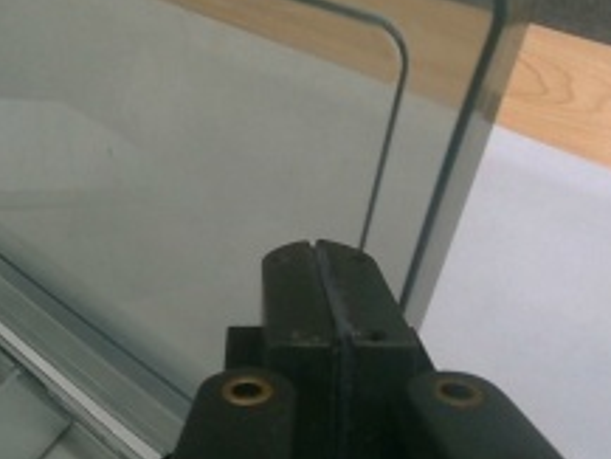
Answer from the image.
The spot at pixel column 578, row 130 and the spot at pixel column 398, row 347: which is further from the camera? -> The spot at pixel column 578, row 130
Report the depth value at the spot at pixel column 522, row 449. -> 6.3 centimeters
The spot at pixel column 1, row 454 and the spot at pixel column 508, row 257: which is further from the camera? -> The spot at pixel column 508, row 257
camera to the spot at pixel column 395, row 344 distance pls -> 7.8 centimeters
How far would I have to move to get from the spot at pixel column 1, row 454 to the spot at pixel column 522, row 449 in a straight line? -> 16.9 centimeters
